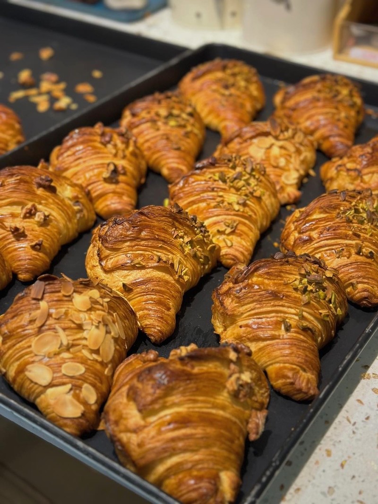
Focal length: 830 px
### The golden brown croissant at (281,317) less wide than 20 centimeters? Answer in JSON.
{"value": true}

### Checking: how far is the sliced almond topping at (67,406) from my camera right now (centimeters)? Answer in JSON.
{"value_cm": 58.4}

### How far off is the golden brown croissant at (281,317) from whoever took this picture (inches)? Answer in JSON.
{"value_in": 24.5}

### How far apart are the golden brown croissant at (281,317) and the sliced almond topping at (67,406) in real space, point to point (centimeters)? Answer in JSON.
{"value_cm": 17.1}

